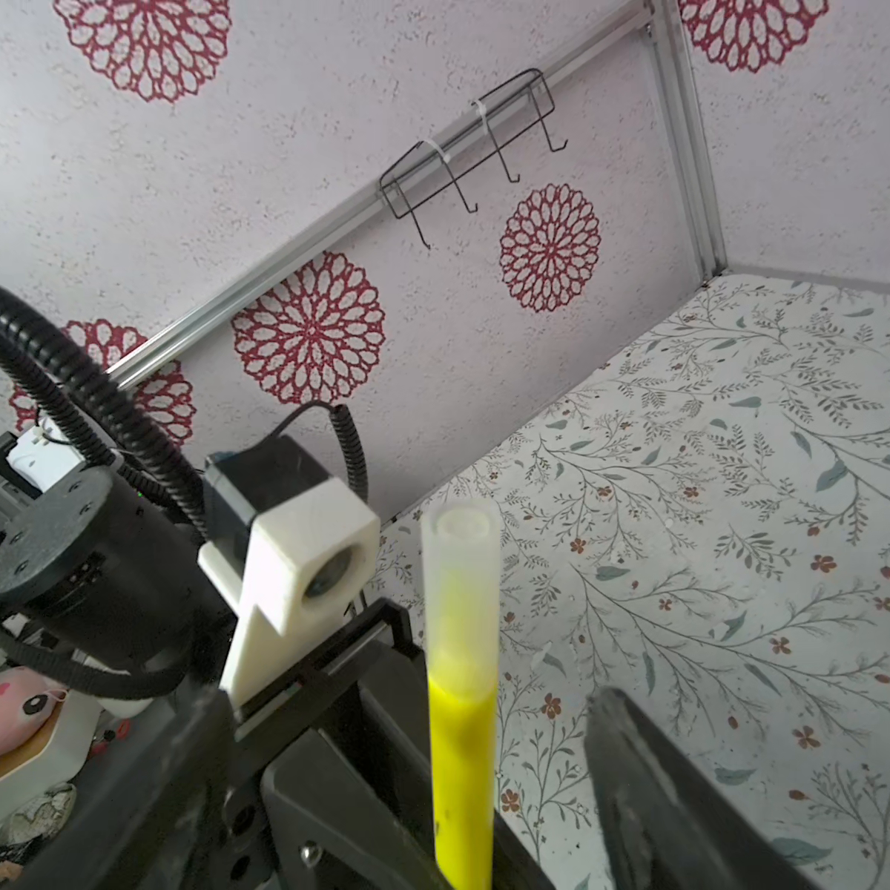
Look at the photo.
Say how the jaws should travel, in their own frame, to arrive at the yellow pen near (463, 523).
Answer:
right 1.1 cm / up 3.1 cm / forward 1.4 cm
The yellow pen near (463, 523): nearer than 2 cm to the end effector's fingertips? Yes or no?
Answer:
no
